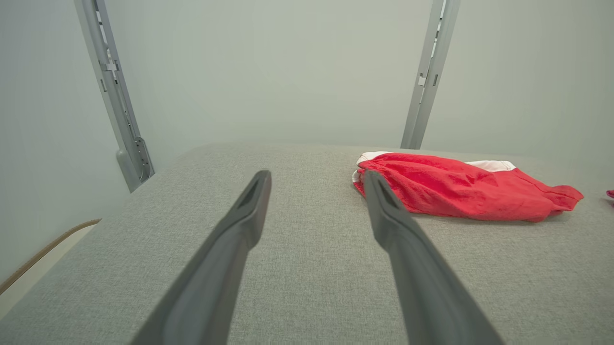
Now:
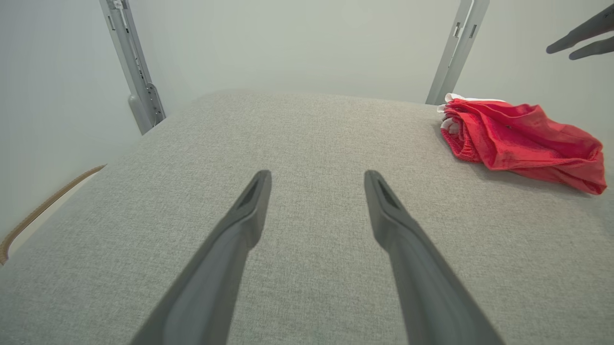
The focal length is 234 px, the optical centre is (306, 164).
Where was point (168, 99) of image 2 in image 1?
[155, 151]
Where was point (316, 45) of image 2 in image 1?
[296, 98]
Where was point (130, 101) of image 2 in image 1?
[118, 156]
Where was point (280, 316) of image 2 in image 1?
out of view
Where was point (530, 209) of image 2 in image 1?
[492, 254]
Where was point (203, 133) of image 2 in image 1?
[186, 193]
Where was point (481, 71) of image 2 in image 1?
[448, 114]
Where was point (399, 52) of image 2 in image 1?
[371, 102]
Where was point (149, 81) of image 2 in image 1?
[138, 135]
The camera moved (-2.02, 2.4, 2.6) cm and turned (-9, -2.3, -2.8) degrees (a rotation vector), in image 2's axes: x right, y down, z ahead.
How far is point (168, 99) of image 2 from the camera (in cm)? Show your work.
Match in image 1: (155, 151)
Lens distortion: small
Without the rotation = (155, 151) rotated by (9, 2.3, 2.8) degrees = (166, 107)
Parallax in y = 107 - 99 = 8 px, too small to triangulate
Depth by eye ≈ 86.9 cm
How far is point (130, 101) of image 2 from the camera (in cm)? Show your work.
Match in image 1: (118, 156)
Lens distortion: small
Without the rotation = (118, 156) rotated by (9, 2.3, 2.8) degrees = (131, 111)
Parallax in y = 111 - 101 = 10 px
Pixels from centre = 111 - 164 = -53 px
Depth = (focal length · move down - pixels from centre · move ahead) / parallax = (234 · 2.4 - (-53) · 2.6) / 10 = (561.6 - (-137.8)) / 10 = 699.4 / 10 = 69.9 cm
